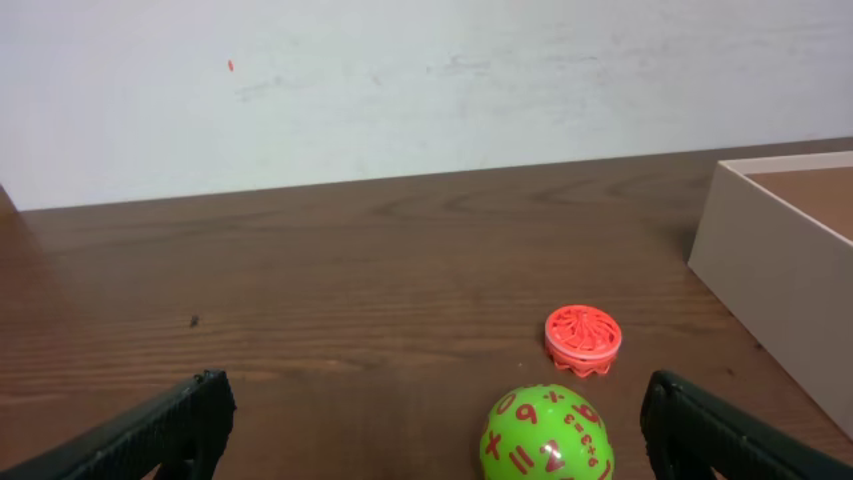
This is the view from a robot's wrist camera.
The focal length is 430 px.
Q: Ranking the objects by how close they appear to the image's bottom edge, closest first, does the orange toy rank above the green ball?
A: no
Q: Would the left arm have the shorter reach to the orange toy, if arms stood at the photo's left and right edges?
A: no
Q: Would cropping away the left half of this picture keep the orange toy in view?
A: yes
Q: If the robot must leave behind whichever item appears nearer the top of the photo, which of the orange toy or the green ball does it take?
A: the green ball
